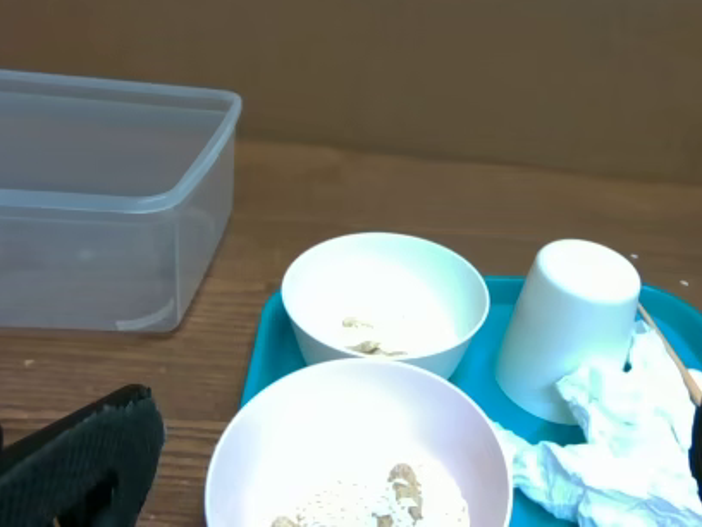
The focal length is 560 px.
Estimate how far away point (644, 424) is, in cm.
27.4
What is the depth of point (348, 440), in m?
0.24
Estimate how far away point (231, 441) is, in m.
0.22
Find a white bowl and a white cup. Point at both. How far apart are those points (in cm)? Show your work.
White bowl: pixel (360, 414), depth ≈ 25.3 cm
White cup: pixel (573, 319), depth ≈ 28.5 cm
Gap across the image ≈ 11.1 cm
Depth gap = 28.5 - 25.3 = 3.2 cm
Distance = √(gap across the image² + depth gap²) = √(11.1² + 3.2²) = 11.6 cm
